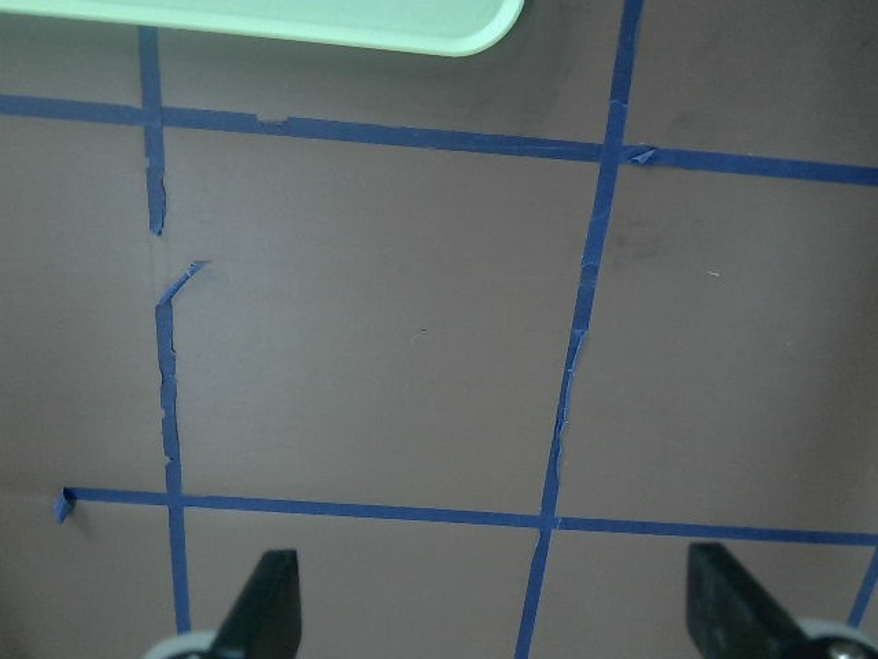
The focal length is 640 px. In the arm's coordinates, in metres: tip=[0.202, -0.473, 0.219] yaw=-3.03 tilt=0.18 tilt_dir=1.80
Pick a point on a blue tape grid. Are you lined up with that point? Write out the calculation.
Blue tape grid: at (154, 116)
Where the gripper would land: (455, 323)
Offset right in the image ≈ -0.156 m
Offset up in the image ≈ 0.120 m
Image right, in the arm's axes = (cos(yaw), sin(yaw)) = (cos(-3.03), sin(-3.03)) = (-0.994, -0.111)
Image up, in the arm's axes = (-sin(yaw), cos(yaw)) = (0.111, -0.994)
Move = offset right × image right + offset up × image up = -0.156 × (-0.994, -0.111) + 0.120 × (0.111, -0.994) = (0.168, -0.102) m
New position = tip + move = (0.202, -0.473) + (0.168, -0.102) = (0.370, -0.575) m
Distance to move = √(0.168² + (-0.102)²) = 0.197 m
Lined up (within 0.02 m)? 0.197 ≥ 0.02, so no
